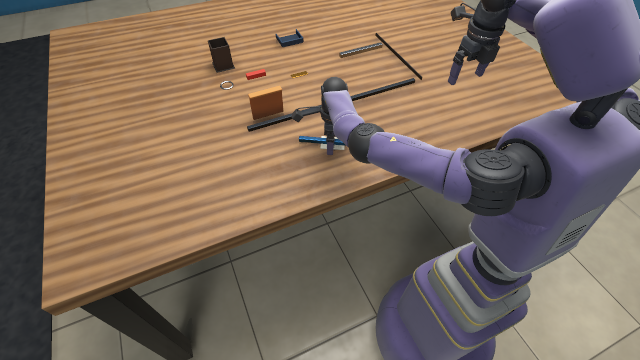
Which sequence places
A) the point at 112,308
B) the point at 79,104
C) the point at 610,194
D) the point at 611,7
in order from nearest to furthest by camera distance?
the point at 611,7 < the point at 610,194 < the point at 112,308 < the point at 79,104

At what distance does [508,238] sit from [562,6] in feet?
1.350

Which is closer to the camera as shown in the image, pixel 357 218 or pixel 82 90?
pixel 82 90

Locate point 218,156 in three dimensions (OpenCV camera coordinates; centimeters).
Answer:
(-28.8, -6.7, 98.4)

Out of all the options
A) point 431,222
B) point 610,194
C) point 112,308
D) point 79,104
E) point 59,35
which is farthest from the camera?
point 431,222

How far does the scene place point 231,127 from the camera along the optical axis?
1.056 m

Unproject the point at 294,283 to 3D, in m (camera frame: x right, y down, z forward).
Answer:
(-0.115, 0.467, 1.560)

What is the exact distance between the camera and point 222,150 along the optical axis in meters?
0.998

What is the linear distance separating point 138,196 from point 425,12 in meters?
1.359

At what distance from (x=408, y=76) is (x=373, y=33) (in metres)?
0.301

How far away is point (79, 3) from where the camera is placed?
10.240 feet

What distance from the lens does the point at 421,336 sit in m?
1.158

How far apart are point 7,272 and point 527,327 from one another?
2297 millimetres

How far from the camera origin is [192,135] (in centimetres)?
103.3

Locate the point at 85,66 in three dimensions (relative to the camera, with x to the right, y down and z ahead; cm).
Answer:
(-83.8, -40.6, 123.7)

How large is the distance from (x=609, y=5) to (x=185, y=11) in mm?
1503

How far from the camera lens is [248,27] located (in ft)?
4.644

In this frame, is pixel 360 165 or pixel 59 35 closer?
pixel 360 165

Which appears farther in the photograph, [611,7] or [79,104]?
[79,104]

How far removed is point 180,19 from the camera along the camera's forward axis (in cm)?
144.7

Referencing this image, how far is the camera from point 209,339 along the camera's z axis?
4.631 feet

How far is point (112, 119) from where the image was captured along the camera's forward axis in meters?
1.071

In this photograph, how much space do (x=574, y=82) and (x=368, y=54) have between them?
0.897 meters
